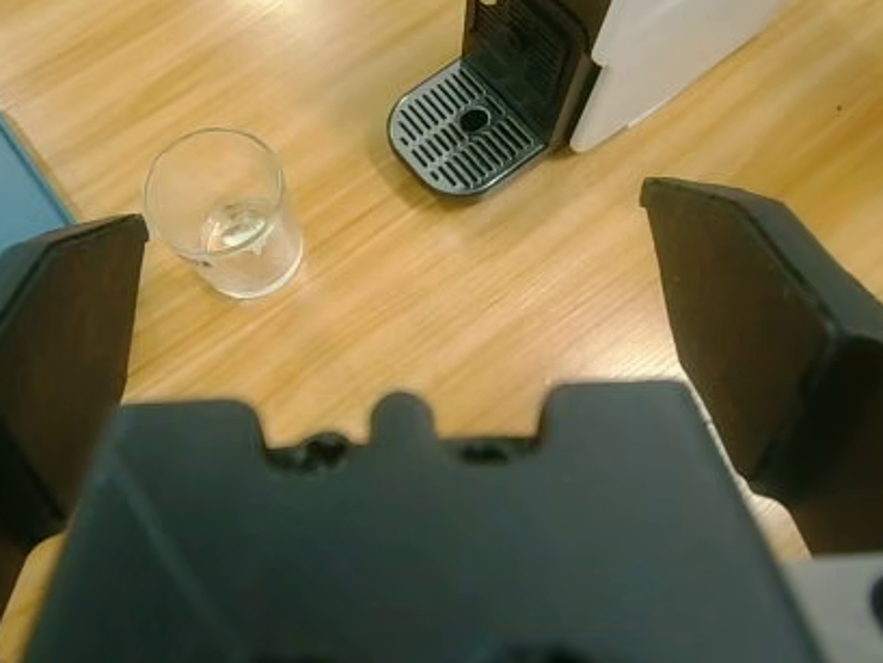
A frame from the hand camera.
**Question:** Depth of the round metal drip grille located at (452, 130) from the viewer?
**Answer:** 0.398 meters

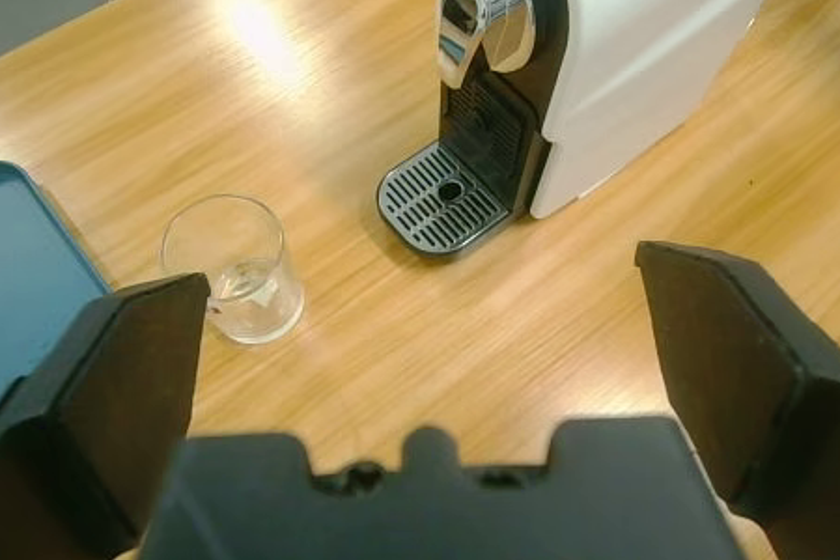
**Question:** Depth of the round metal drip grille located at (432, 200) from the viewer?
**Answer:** 0.406 meters

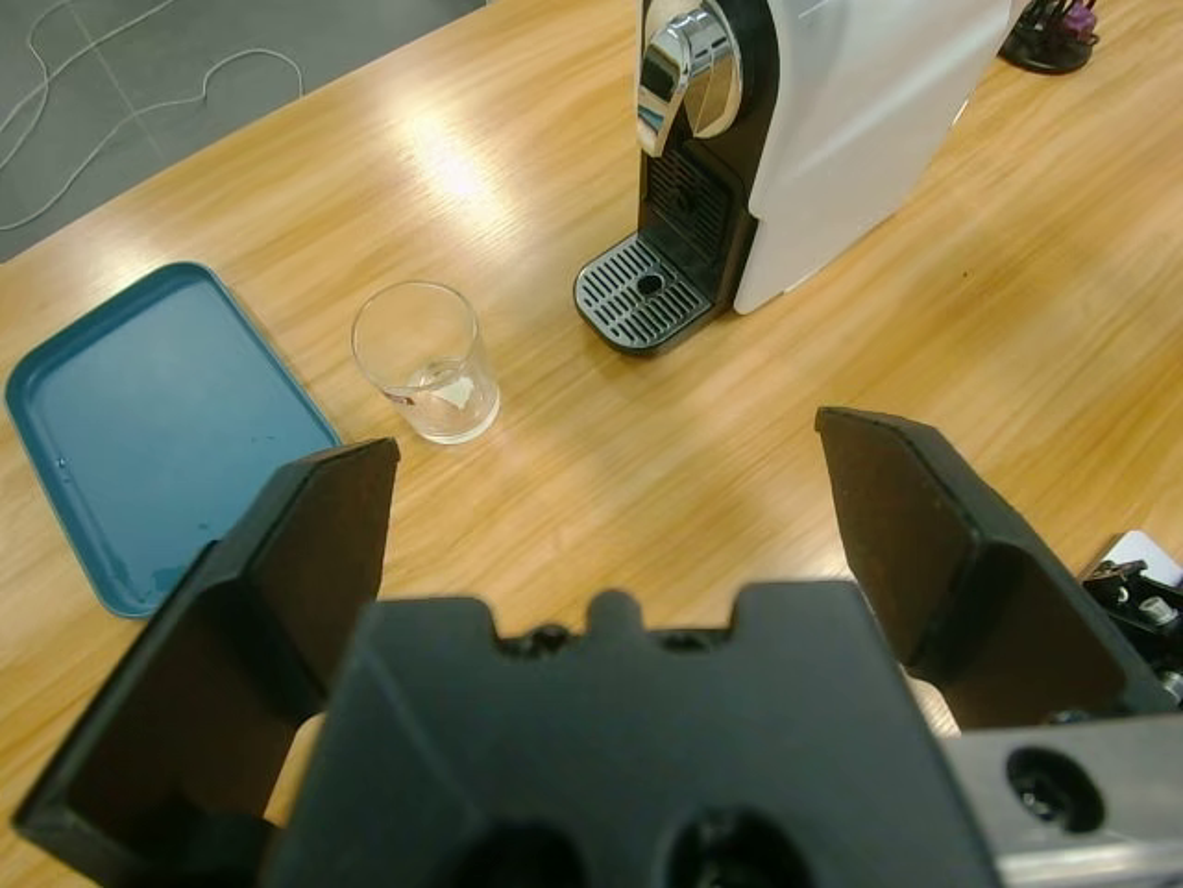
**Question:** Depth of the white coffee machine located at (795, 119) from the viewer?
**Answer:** 0.252 meters

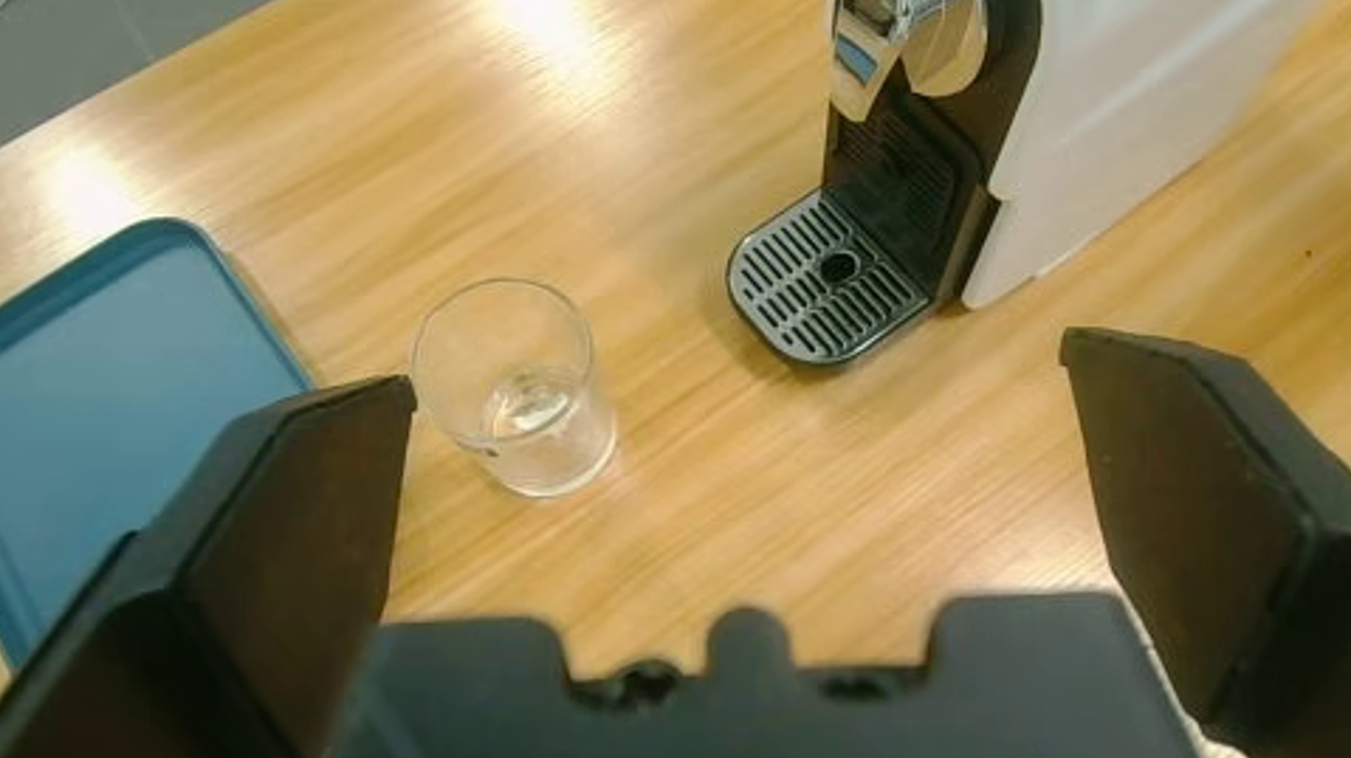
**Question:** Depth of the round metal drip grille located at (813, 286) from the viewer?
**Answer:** 0.403 meters

